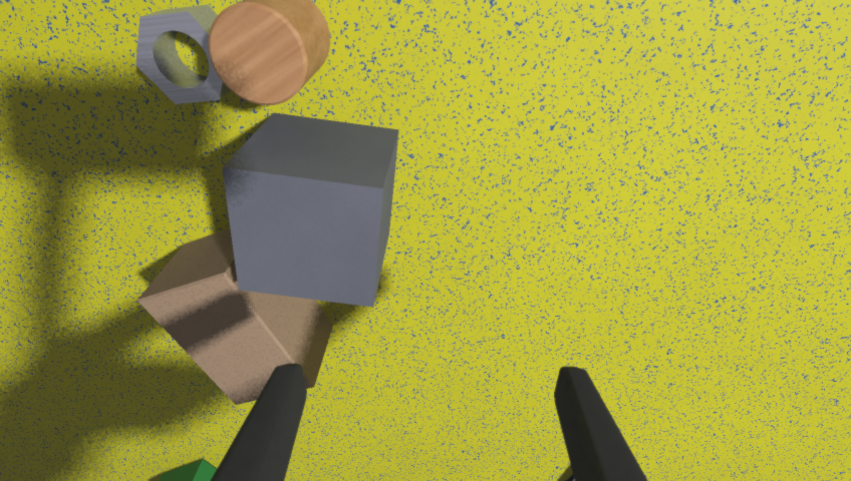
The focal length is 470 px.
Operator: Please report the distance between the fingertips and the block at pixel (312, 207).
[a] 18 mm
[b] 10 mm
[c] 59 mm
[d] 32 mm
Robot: c
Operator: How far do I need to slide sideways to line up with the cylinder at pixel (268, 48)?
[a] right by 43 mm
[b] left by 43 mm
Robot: b
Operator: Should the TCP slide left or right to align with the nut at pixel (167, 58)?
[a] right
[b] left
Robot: b
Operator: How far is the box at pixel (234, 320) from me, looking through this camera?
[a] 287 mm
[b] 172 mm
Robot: b
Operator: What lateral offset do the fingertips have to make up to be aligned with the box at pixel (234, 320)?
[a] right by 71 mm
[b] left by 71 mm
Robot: b
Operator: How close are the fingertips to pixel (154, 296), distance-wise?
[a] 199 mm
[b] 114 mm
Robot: b
